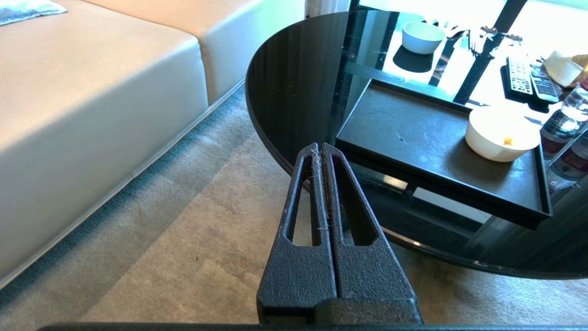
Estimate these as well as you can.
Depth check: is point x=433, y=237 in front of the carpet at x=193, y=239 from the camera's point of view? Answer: Yes
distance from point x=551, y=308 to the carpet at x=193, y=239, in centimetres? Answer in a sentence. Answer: The straight-line distance between point x=551, y=308 and the carpet at x=193, y=239 is 101.0 cm.
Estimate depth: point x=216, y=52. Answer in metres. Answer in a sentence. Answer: The range from the camera to point x=216, y=52 is 1.007 m.
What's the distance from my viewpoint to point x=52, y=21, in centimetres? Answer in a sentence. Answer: From the lens, point x=52, y=21 is about 85.7 cm away.
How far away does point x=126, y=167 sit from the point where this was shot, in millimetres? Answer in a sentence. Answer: Seen from the camera, point x=126, y=167 lies at a depth of 825 mm.
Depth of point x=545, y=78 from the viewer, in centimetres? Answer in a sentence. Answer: Point x=545, y=78 is at a depth of 75.4 cm.
